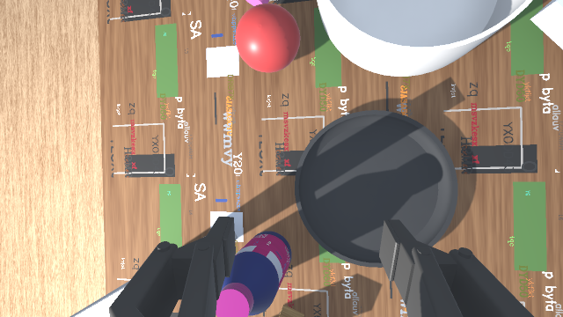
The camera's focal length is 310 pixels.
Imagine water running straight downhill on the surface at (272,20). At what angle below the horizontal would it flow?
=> About 22°
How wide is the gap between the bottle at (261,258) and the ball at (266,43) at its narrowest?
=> About 0.189 meters
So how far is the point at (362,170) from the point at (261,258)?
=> About 0.154 meters
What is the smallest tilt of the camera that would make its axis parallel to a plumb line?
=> About 11°
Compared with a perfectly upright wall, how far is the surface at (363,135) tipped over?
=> About 90°
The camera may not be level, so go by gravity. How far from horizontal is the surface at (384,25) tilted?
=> About 0°
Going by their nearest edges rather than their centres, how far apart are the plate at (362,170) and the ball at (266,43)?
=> About 0.081 meters
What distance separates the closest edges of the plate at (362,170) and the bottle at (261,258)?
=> About 0.033 meters
